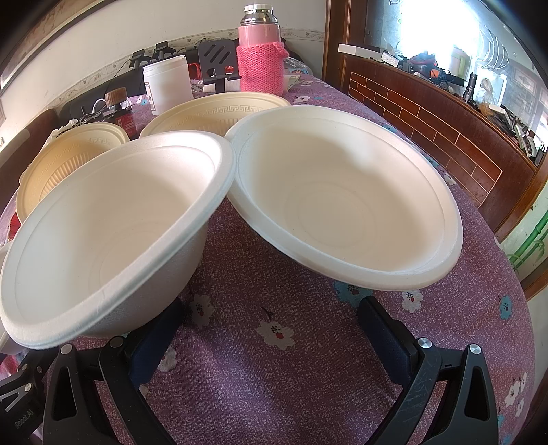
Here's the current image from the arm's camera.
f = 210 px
**In three-dimensional space, how far apart are the spot at (338,210) and the spot at (371,156)? Use centimetres. Return JSON.**
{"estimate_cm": 5.1}

**what is distance of the spot at (338,210) to the camera
Use centimetres. Return JSON.**
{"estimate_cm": 12.5}

**Which of the spot at (371,156) and the spot at (98,217) is at the greater distance from the camera? Return JSON.**
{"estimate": "spot at (371,156)"}

**depth from camera for the spot at (207,75)
Use centimetres. Return JSON.**
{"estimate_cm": 22.7}

**What's the depth of the spot at (302,368) in this frame? Use centimetres. Return JSON.**
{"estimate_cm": 8.0}

**Checking: how far is the spot at (384,233) from my camera right now? Use centimetres. Return JSON.**
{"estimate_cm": 11.5}

**Give an estimate of the distance between the spot at (207,75) and the spot at (302,368). Use centimetres. Return JSON.**
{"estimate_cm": 34.2}

